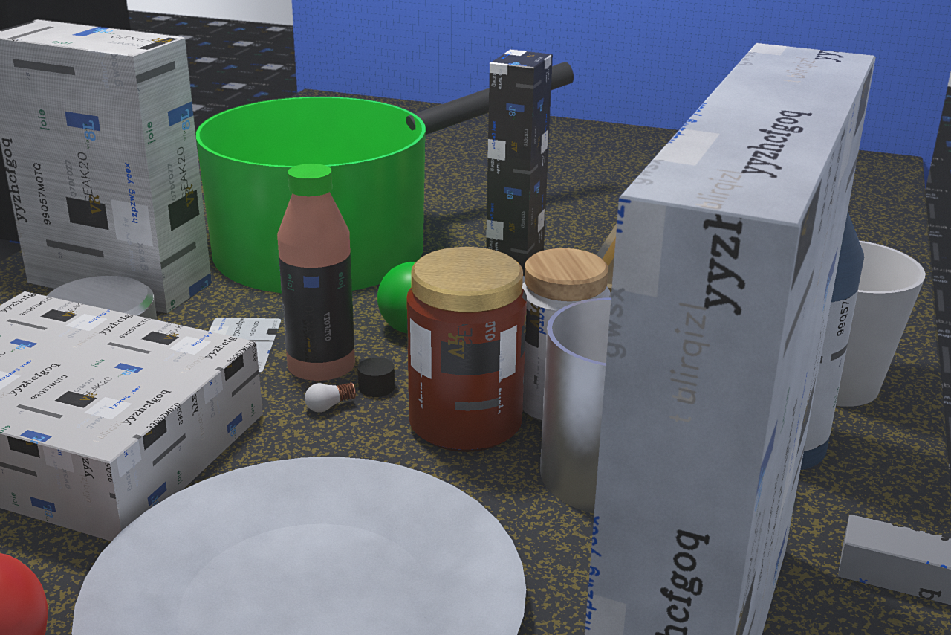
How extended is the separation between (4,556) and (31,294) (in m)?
0.298

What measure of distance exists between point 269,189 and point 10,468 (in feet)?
1.075

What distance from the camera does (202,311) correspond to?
89.8cm

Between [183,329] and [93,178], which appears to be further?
[93,178]

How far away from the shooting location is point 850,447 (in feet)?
2.408

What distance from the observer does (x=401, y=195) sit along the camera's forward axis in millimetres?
931

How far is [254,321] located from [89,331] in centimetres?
16.3

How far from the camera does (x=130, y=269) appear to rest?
0.887 meters

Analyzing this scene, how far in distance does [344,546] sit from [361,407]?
0.514ft

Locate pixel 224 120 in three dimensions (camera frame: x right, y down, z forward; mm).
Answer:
(-231, -180, 1001)

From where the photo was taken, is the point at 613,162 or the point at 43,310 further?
the point at 613,162

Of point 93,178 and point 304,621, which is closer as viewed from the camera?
point 304,621

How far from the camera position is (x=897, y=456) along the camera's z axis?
72.5cm

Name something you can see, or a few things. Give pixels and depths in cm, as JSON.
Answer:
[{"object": "cap", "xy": [376, 377], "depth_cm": 77.5}, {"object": "box", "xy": [103, 158], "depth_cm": 84.7}]

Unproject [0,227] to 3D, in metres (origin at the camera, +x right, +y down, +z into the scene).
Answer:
(-1.364, -0.259, 3.130)

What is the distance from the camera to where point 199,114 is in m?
4.250

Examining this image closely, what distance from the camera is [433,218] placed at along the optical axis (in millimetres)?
1082

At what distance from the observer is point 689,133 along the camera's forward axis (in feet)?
1.299
